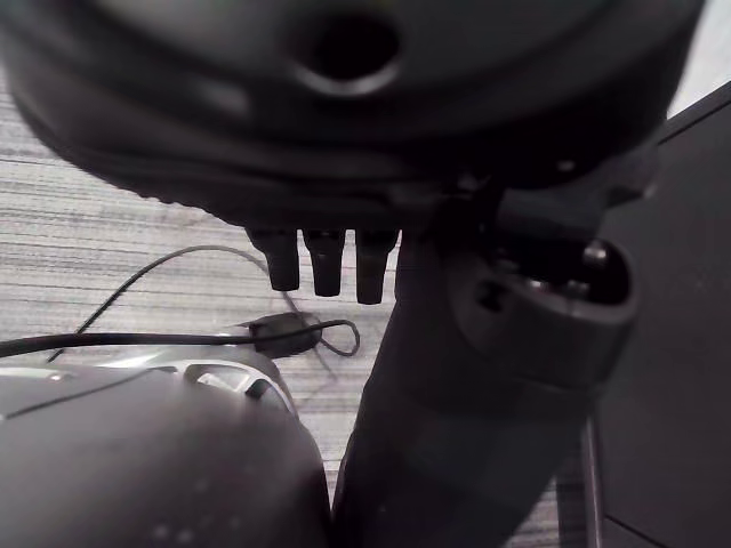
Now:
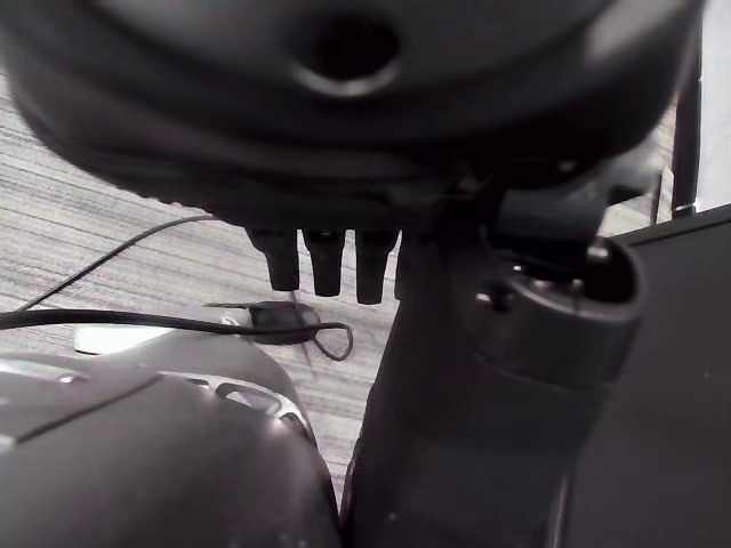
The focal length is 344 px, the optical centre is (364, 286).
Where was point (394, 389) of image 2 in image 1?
[376, 389]
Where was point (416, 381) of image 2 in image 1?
[399, 386]
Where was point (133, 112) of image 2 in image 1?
on the gripper
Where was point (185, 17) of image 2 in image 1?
on the gripper
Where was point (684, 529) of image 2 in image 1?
on the gripper
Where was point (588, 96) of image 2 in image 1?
on the gripper
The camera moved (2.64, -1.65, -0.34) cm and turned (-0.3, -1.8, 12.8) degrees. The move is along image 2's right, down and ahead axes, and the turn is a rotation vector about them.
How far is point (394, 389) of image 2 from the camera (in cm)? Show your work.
Match in image 1: (376, 389)
Lens distortion: small
Without the rotation = (376, 389) rotated by (0.3, 1.8, -12.8) degrees = (409, 381)
Disparity in x = 409 - 394 = 15 px
Pixels from centre = 409 - 364 = 45 px
Depth = (focal length * move right - pixels from centre * move ahead) / disparity = (344 * 2.64 - 45 * (-0.34)) / 15 = (908.16 - (-15.3)) / 15 = 923.46 / 15 = 61.6 cm
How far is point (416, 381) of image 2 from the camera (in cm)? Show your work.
Match in image 1: (399, 386)
Lens distortion: small
Without the rotation = (399, 386) rotated by (0.3, 1.8, -12.8) degrees = (431, 373)
Disparity in x = 431 - 416 = 15 px
Pixels from centre = 431 - 364 = 67 px
Depth = (focal length * move right - pixels from centre * move ahead) / disparity = (344 * 2.64 - 67 * (-0.34)) / 15 = (908.16 - (-22.78)) / 15 = 930.94 / 15 = 62.1 cm
